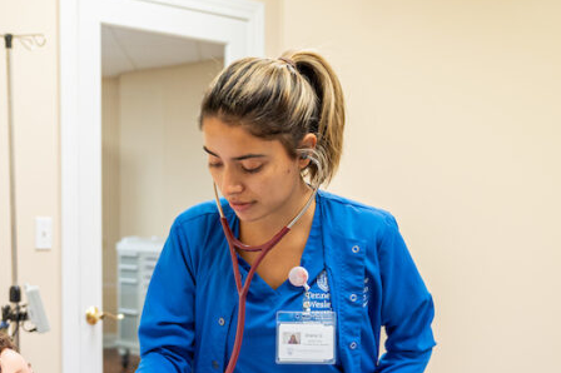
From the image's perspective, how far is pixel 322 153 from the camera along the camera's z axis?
1419 mm

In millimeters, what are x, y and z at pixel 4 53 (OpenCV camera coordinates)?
(-914, -439, 2625)

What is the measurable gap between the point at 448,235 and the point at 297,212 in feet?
6.72

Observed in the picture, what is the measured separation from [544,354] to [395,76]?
1.33 meters

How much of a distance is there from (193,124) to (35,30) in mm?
623

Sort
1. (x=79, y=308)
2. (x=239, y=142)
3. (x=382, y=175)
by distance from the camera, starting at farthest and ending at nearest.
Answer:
(x=382, y=175) > (x=79, y=308) > (x=239, y=142)

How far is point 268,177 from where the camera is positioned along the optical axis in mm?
1348

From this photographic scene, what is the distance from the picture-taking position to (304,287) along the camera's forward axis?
55.0 inches

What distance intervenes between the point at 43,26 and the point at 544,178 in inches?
82.9

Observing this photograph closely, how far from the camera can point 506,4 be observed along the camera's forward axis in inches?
136

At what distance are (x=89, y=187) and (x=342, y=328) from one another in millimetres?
1571

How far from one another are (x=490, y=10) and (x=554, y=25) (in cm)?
27

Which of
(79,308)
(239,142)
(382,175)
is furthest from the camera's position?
(382,175)

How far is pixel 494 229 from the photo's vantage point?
341 cm

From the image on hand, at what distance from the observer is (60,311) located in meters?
2.66

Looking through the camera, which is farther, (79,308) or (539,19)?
(539,19)

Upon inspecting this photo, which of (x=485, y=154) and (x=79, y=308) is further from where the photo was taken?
(x=485, y=154)

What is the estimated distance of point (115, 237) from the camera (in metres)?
2.80

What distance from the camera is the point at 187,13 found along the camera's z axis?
9.86ft

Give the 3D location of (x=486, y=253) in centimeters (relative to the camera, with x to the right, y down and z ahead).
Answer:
(86, 29, 340)

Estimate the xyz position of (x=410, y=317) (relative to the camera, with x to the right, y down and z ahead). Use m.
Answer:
(0.23, 0.24, 1.44)

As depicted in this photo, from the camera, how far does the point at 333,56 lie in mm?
3361
